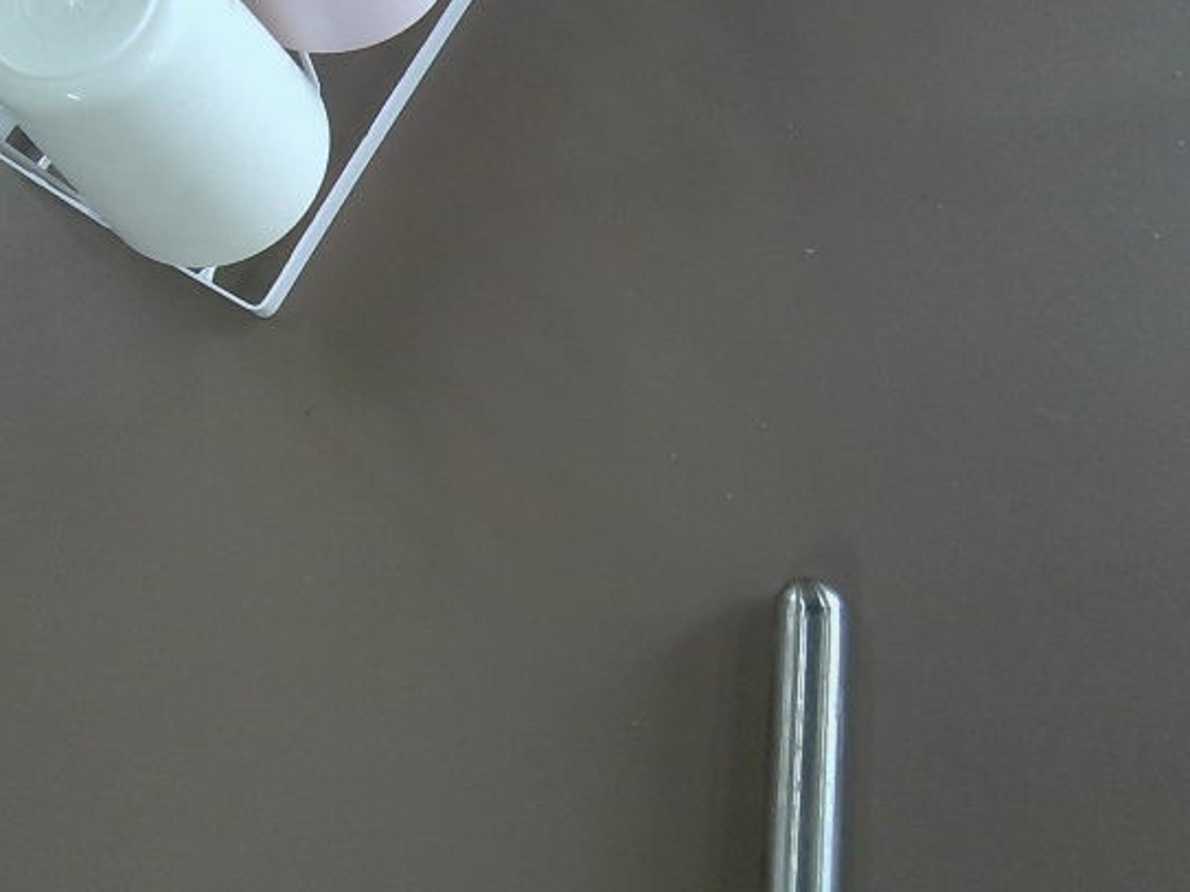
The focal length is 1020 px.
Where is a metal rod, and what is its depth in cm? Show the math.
Position in the image: (803, 860)
Opposite edges: (775, 735), (843, 738)
Size in the image = sqrt((843 - 775)**2 + (738 - 735)**2) = 68 px
Actual size ~ 2.2 cm
Distance = focal length * actual size / size in the image = 1020 * 2.2 / 68 = 33.0 cm
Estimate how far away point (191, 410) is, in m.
0.38
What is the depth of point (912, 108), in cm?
38.4
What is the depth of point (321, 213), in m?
0.39
